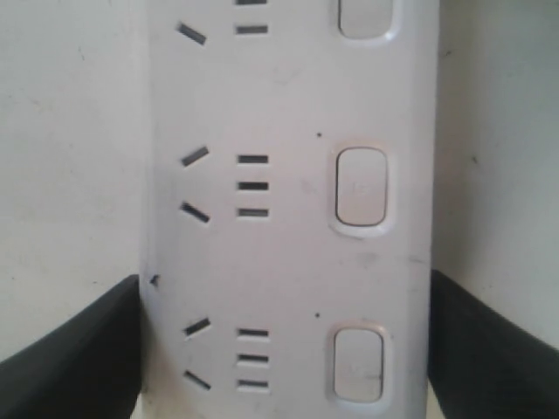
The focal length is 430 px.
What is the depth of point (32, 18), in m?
0.143
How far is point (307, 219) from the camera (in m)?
0.096
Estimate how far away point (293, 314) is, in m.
0.099
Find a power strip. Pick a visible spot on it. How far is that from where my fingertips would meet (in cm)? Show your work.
Where the fingertips would meet: at (284, 304), depth ≈ 12.0 cm
Power strip: at (286, 284), depth ≈ 9.8 cm
Ahead = object depth - fingertip depth = 9.8 - 12.0 = -2.2 cm
Right of the fingertips ≈ 0.0 cm
Down from the fingertips ≈ -1.0 cm
Distance = sqrt(ahead^2 + right^2 + down^2) = sqrt((-2.2)^2 + 0.0^2 + (-1.0)^2) = 2.4 cm
